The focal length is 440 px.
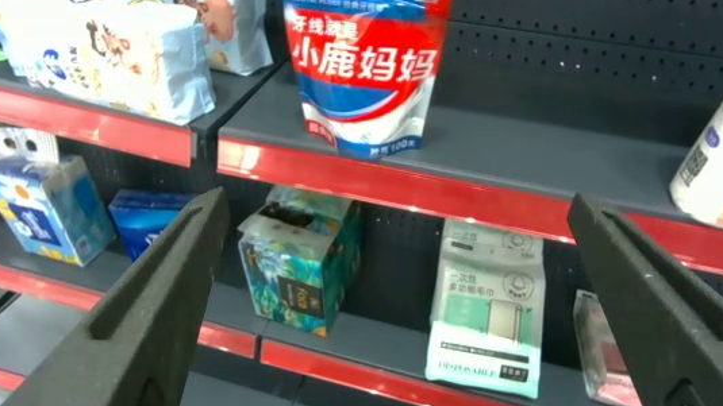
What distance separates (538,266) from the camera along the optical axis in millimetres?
715

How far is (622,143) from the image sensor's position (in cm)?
49.3

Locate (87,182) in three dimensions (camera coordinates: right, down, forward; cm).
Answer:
(-47.0, -3.4, 77.9)

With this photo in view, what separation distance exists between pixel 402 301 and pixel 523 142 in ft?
1.303

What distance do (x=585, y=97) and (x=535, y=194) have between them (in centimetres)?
23.6

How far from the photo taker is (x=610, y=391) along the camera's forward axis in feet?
2.113

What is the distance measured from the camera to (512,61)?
0.624 metres

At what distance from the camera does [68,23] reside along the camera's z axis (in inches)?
17.56

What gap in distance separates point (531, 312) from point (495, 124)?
0.324m

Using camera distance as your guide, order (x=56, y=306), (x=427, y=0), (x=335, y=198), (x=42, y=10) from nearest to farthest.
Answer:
(x=427, y=0), (x=42, y=10), (x=335, y=198), (x=56, y=306)

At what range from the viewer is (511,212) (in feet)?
1.378

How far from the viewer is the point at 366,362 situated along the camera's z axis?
0.681 metres

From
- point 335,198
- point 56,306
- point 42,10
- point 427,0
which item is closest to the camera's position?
point 427,0

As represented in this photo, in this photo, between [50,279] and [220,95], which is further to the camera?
[50,279]

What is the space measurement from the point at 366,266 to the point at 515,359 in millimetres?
307

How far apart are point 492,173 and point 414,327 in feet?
1.301

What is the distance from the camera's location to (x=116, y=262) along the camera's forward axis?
821mm

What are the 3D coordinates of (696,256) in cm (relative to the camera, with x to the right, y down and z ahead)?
(30.2, 4.9, 39.5)

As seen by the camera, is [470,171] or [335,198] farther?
[335,198]

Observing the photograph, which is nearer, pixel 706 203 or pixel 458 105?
pixel 706 203

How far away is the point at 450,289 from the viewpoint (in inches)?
27.34

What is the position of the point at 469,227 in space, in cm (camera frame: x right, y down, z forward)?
(18.7, 4.3, 76.8)

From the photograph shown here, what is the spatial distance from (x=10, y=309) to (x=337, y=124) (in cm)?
120.3
